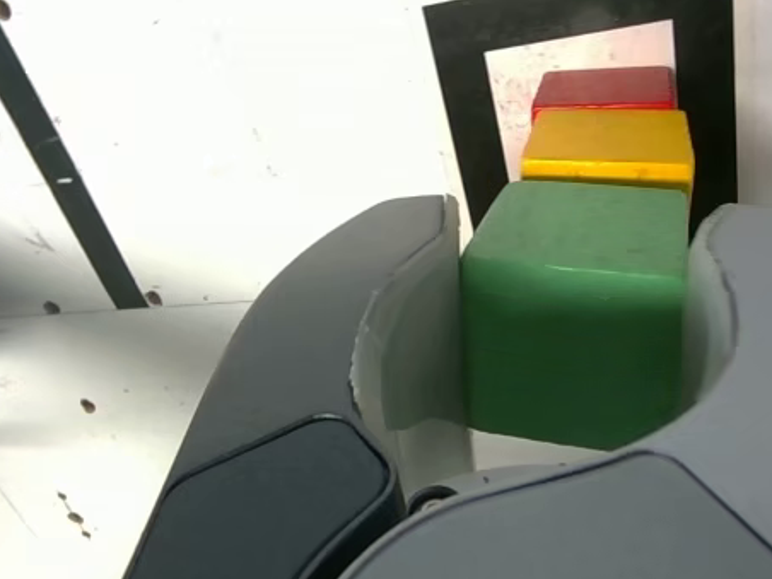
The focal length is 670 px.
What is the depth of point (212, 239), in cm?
29.3
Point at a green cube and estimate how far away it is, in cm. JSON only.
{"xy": [590, 371], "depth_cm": 12.0}
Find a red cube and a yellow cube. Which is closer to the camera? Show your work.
Red cube: at (646, 86), depth ~ 20.0 cm
Yellow cube: at (617, 146), depth ~ 16.3 cm
Depths: 16.3 < 20.0
Answer: yellow cube
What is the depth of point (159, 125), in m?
0.27
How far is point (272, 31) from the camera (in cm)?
23.9
